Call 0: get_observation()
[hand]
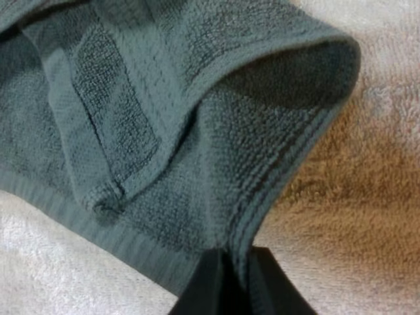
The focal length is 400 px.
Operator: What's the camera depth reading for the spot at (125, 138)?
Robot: 16 cm
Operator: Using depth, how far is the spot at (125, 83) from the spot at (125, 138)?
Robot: 2 cm
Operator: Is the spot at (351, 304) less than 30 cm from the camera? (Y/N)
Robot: Y
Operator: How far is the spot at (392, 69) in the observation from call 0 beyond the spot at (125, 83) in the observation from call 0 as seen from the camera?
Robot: 4 cm
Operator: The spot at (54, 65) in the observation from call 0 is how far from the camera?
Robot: 18 cm
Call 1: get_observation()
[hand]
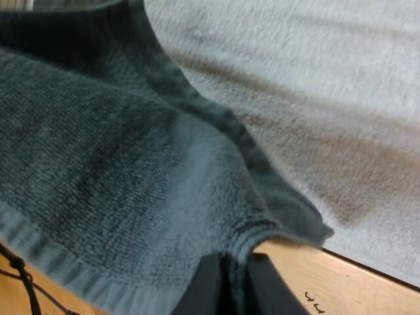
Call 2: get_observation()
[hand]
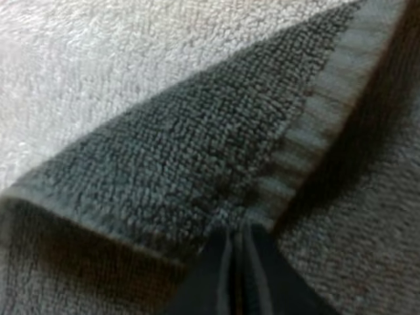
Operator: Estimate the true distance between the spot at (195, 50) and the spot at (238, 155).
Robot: 4 cm
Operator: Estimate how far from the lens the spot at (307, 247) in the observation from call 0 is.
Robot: 21 cm
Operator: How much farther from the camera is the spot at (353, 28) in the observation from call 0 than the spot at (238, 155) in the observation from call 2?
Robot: 8 cm
